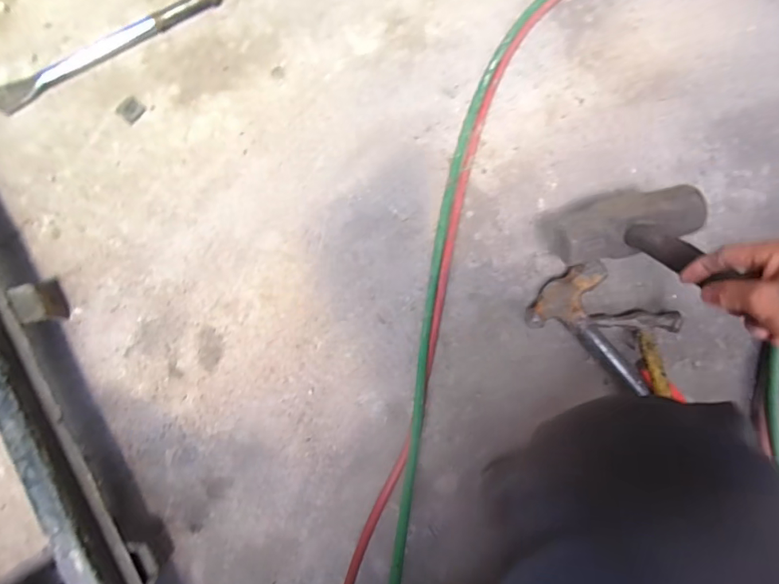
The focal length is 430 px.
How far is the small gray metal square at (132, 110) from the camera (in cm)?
64.1
